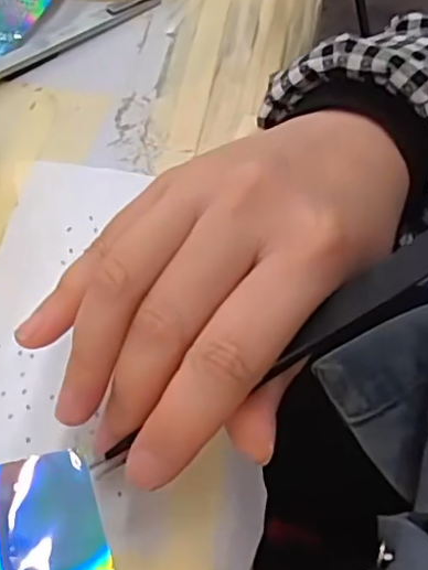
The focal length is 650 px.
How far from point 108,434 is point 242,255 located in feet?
0.224

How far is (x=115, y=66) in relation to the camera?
32.4 centimetres

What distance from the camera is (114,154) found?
0.947 ft

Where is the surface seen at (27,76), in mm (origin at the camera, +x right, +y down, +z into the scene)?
(-94, -105, 315)

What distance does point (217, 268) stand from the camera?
0.179 metres

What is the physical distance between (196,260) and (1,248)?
108 mm

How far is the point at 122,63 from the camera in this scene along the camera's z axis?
1.067 feet

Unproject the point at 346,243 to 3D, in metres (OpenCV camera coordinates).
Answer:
(0.034, -0.011, 0.178)

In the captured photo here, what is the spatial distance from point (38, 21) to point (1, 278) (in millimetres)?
165

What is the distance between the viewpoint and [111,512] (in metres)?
0.198

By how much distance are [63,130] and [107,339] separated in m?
0.147

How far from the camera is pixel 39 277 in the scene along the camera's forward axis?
24.7 centimetres

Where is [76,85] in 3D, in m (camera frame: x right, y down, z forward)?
(-0.069, -0.099, 0.315)

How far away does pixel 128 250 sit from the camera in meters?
0.185

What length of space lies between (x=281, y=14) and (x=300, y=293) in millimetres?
229

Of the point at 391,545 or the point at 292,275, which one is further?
the point at 391,545

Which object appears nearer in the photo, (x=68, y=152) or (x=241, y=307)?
(x=241, y=307)

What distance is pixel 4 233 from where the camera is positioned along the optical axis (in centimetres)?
25.7

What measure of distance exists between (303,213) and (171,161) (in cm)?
12.6

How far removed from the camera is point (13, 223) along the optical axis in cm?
26.1
